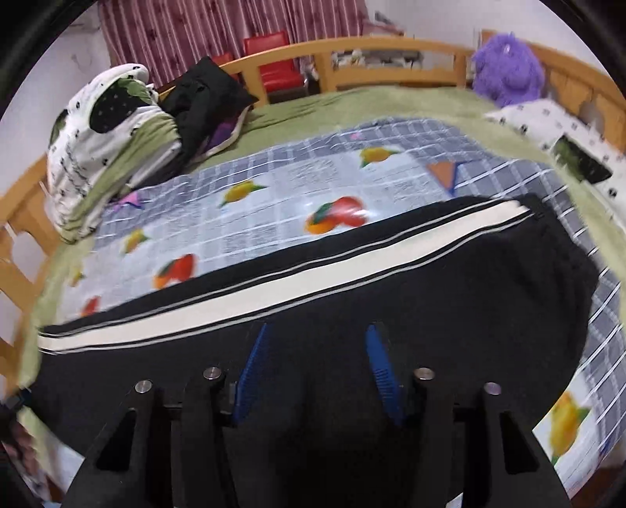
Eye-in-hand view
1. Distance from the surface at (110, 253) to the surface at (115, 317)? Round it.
23 cm
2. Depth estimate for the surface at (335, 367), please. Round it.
17 cm
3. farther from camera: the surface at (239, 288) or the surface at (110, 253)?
the surface at (110, 253)
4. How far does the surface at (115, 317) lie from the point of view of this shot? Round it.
25 cm
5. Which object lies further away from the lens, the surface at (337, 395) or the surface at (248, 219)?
the surface at (248, 219)
